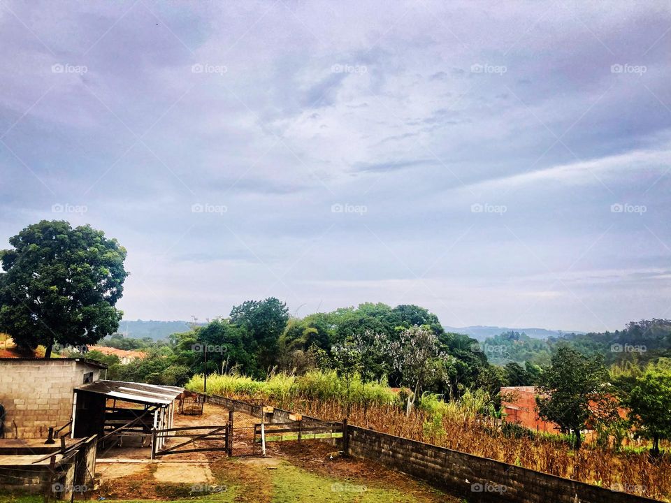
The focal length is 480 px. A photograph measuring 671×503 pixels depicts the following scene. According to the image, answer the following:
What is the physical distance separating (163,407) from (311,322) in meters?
31.2

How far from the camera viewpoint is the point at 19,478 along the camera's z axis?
9.05 metres

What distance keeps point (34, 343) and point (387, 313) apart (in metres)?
32.9

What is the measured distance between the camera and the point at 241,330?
130ft

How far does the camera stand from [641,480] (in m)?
9.44

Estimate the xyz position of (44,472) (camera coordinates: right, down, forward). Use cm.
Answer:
(-547, 416, 905)

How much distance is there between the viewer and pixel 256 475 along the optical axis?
12.2 metres

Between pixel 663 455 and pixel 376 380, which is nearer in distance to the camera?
pixel 663 455

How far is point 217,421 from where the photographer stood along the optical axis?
2156 cm

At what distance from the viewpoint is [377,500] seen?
34.5ft

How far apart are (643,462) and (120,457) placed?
13352mm

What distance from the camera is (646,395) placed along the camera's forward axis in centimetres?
1662

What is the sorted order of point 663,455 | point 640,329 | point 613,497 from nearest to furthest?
point 613,497
point 663,455
point 640,329

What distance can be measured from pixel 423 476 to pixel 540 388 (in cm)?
972

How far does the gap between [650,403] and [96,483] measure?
16.9 metres

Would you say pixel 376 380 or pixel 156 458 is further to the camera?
pixel 376 380

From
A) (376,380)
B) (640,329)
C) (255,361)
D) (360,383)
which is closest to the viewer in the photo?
(360,383)

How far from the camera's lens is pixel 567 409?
1758 centimetres

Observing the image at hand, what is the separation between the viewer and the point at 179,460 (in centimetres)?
1351

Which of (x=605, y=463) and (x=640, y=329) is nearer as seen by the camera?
(x=605, y=463)

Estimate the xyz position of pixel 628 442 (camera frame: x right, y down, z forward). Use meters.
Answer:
(10.83, 7.06, 17.78)

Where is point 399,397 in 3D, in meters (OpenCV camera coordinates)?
(3.28, 7.47, 24.69)

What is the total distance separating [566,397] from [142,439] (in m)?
15.2
